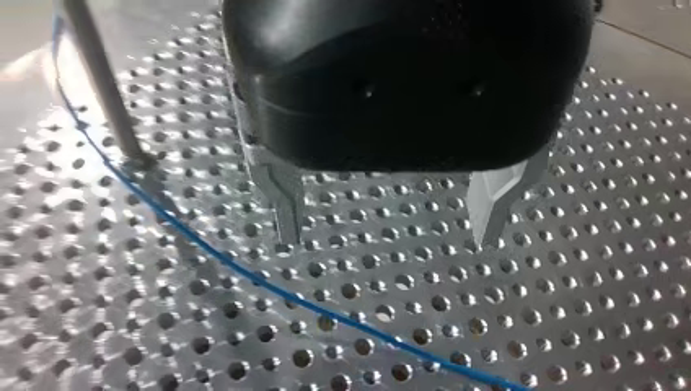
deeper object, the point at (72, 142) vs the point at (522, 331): The point at (72, 142)
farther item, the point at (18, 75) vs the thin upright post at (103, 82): The point at (18, 75)
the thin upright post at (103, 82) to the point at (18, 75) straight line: 122 millimetres
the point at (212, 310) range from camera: 230 millimetres
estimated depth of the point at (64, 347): 215 millimetres
